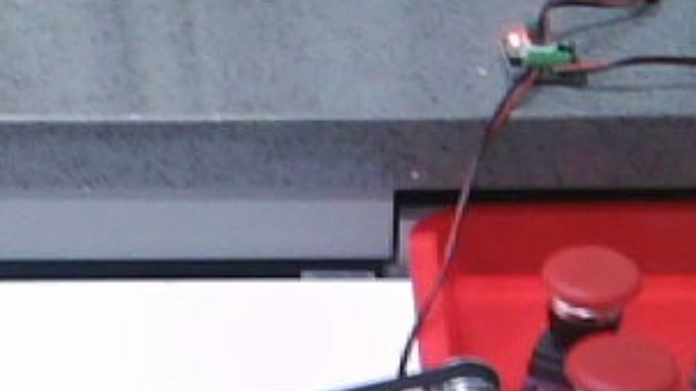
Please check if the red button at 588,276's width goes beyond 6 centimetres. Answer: No
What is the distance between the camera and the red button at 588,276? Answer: 44.7 centimetres
